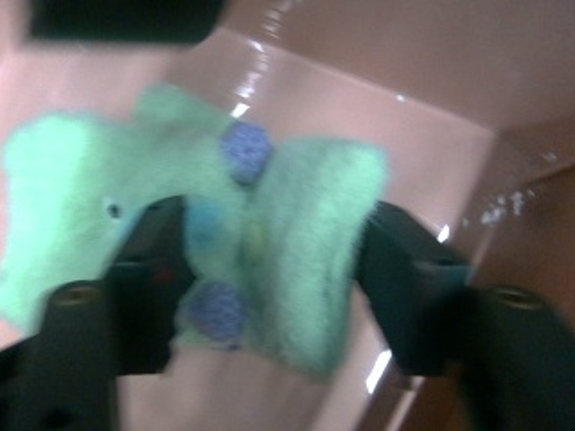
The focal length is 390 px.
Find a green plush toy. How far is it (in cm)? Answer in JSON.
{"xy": [281, 198], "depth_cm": 9.1}
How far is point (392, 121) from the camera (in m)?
0.143
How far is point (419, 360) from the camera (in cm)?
7.1
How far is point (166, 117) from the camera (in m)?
0.111
